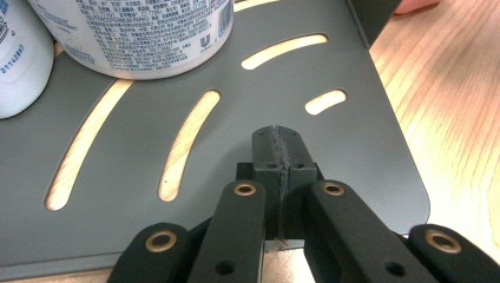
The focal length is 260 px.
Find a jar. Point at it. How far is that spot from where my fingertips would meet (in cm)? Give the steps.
Where the fingertips would meet: pixel (272, 146), depth ≈ 11.2 cm
Jar: pixel (135, 28), depth ≈ 9.5 cm
Forward = object depth - fingertip depth = 9.5 - 11.2 = -1.7 cm
Right of the fingertips ≈ -5.3 cm
Down from the fingertips ≈ -4.4 cm
Total distance = √(forward² + right² + down²) = √((-1.7)² + (-5.3)² + (-4.4)²) = 7.1 cm
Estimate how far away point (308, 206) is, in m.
0.071
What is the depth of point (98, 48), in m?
0.103
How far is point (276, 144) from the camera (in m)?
0.084
